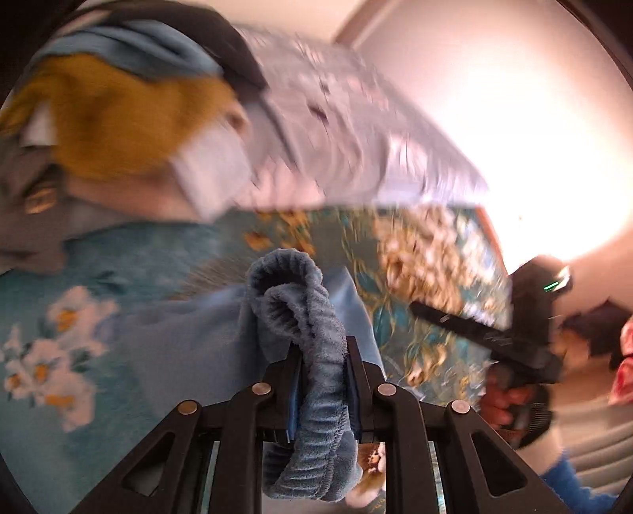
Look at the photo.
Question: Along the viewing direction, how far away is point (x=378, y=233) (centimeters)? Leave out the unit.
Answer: 36.6

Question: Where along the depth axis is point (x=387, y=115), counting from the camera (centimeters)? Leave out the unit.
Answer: 50.6

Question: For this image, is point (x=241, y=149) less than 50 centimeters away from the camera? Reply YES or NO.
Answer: YES

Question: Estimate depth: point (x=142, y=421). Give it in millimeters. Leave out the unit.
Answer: 144

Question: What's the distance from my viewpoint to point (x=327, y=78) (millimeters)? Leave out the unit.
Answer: 468

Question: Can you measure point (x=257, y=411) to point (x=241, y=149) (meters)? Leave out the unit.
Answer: 0.246

